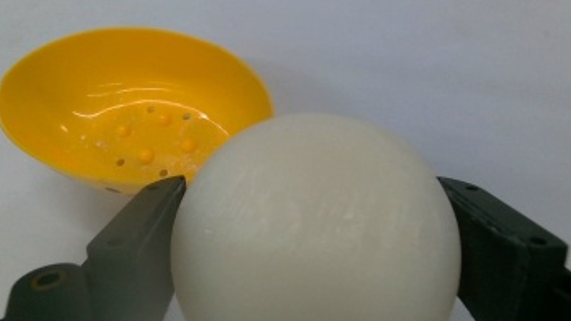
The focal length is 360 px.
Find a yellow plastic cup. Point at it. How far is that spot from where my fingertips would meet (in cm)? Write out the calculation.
Where the fingertips would meet: pixel (305, 197), depth ≈ 11.2 cm
Yellow plastic cup: pixel (123, 100), depth ≈ 18.4 cm
Ahead = object depth - fingertip depth = 18.4 - 11.2 = 7.2 cm
Right of the fingertips ≈ -8.7 cm
Down from the fingertips ≈ -4.5 cm
Straight-line distance = √(ahead² + right² + down²) = √(7.2² + (-8.7)² + (-4.5)²) = 12.2 cm
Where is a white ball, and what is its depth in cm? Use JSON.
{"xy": [317, 245], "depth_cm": 6.3}
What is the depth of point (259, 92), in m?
0.15
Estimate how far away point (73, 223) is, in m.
0.19
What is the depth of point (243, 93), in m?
0.16
